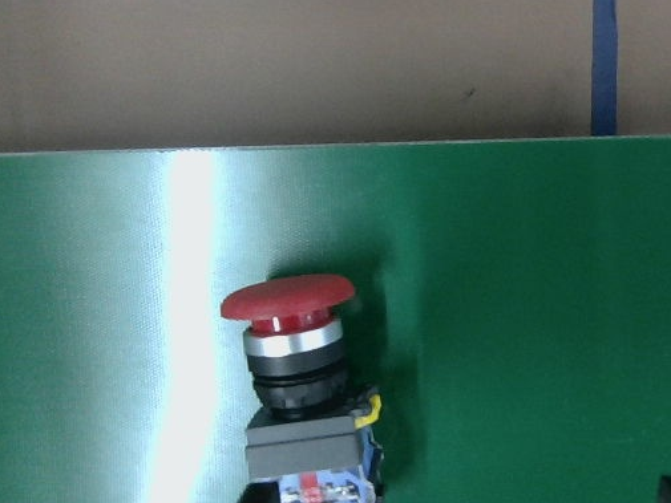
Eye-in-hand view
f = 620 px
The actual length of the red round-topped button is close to 0.038 meters.
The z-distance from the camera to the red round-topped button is 0.175 meters.
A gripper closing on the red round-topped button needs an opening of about 0.018 meters.
